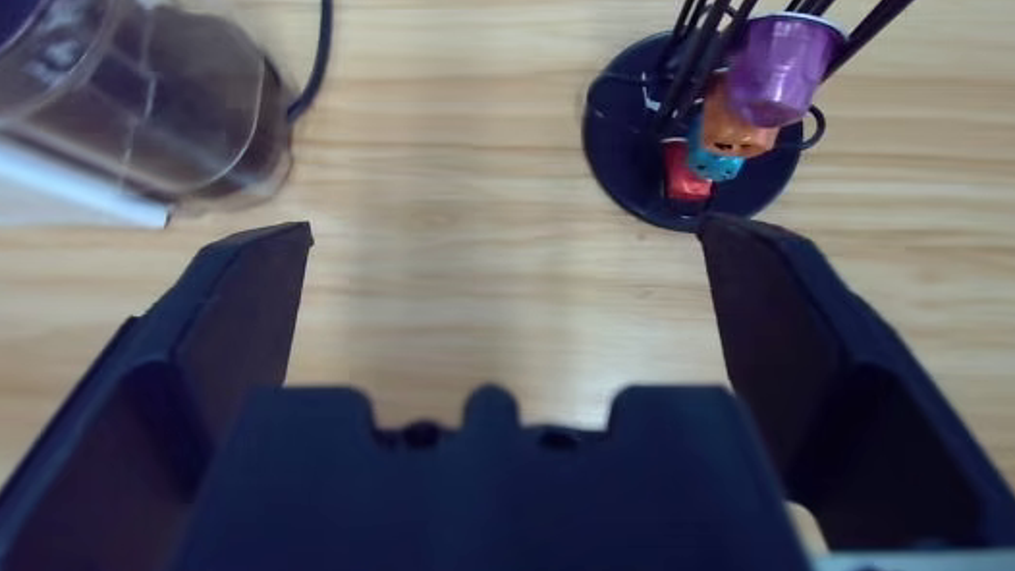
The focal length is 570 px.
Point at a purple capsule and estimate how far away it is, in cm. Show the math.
Location: (788, 53)
Edge pixels: (743, 47), (816, 87)
Span in the image = sqrt((816 - 743)^2 + (87 - 47)^2) = 83 px
Real span ≈ 2.5 cm
Distance = focal length * real span / span in the image = 570 * 2.5 / 83 = 17.2 cm
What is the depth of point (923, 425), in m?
0.065
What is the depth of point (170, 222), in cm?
32.1
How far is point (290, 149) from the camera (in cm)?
31.9
